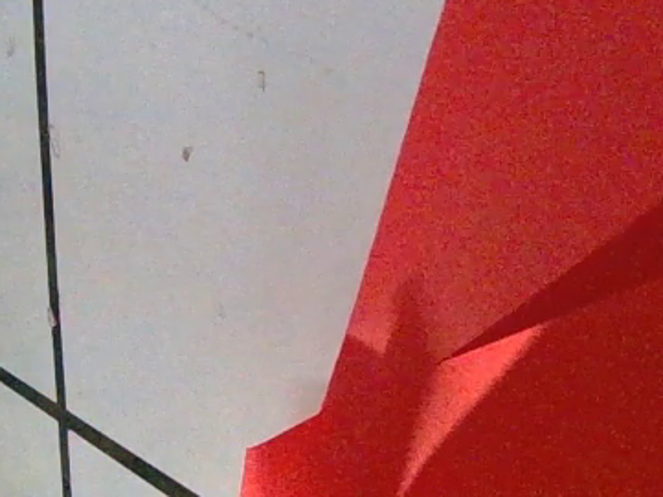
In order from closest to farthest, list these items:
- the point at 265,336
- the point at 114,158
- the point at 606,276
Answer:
1. the point at 606,276
2. the point at 265,336
3. the point at 114,158

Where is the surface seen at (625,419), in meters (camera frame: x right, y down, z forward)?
(0.025, 0.015, 0.061)

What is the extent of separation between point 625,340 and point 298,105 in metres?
0.048

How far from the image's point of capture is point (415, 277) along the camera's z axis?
7.6 centimetres

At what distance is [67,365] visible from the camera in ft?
0.467

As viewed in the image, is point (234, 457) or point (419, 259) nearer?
point (419, 259)

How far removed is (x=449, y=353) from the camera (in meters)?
0.074

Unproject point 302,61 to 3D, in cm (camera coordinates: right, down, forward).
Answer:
(-0.3, -2.2, 8.9)

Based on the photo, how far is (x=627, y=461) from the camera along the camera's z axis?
6.1 centimetres

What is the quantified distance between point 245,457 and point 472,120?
0.193ft

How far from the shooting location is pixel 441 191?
7.3 cm

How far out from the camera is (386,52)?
80 millimetres

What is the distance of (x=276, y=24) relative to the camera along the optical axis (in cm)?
9.1

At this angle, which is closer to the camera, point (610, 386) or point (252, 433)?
point (610, 386)

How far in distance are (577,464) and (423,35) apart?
45mm

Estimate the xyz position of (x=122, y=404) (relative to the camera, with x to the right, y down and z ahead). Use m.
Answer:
(-0.038, 0.028, 0.129)

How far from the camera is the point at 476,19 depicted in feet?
0.225

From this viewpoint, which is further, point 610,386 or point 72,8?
point 72,8

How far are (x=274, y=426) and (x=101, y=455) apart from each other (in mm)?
54

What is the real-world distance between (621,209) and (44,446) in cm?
13.7

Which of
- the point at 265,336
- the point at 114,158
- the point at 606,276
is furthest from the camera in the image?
the point at 114,158

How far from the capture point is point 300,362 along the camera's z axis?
95mm
